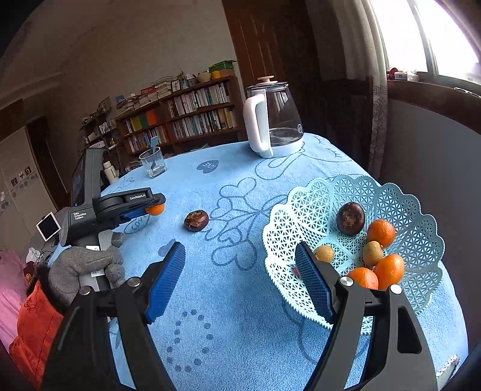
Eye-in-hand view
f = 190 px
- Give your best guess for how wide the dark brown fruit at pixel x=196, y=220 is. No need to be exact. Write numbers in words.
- four centimetres
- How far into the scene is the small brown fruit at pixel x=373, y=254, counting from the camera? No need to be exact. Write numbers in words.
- fifteen centimetres
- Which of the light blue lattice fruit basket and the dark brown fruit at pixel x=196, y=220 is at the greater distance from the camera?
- the dark brown fruit
